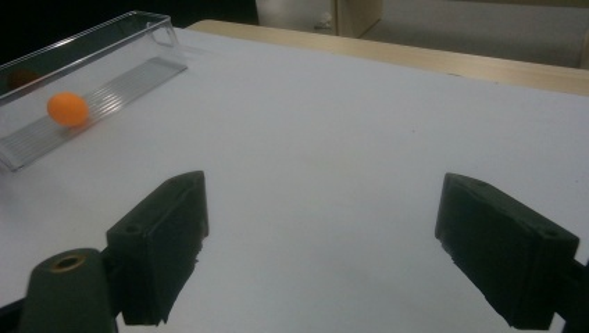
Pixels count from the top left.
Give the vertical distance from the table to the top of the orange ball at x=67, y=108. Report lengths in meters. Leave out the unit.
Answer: 0.049
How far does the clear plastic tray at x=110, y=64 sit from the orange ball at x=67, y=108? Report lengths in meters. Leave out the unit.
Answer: 0.073
